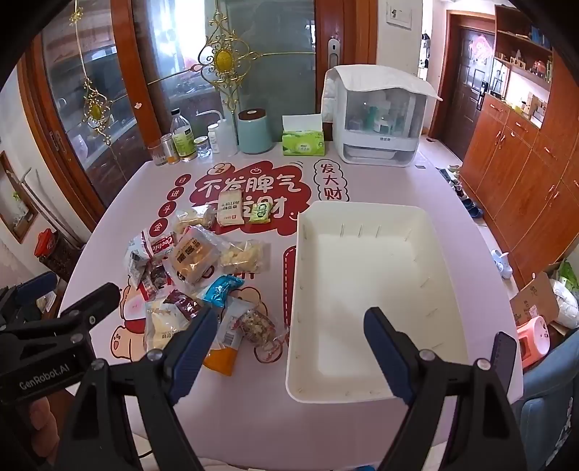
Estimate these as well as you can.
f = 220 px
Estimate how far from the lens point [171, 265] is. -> 375 mm
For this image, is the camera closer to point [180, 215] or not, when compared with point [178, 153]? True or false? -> true
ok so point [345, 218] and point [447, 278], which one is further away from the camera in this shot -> point [345, 218]
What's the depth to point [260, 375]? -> 287 mm
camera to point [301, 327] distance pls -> 317 mm
